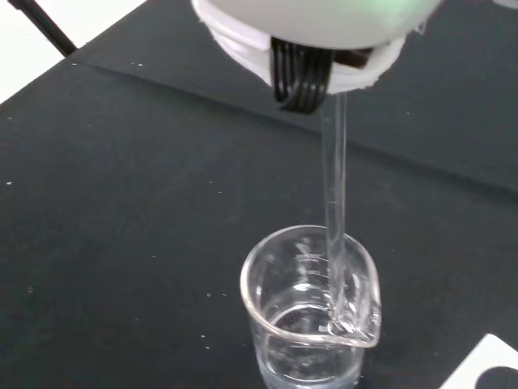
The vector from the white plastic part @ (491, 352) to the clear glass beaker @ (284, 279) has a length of 11.5 cm.
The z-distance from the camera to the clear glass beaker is 29.5 cm.
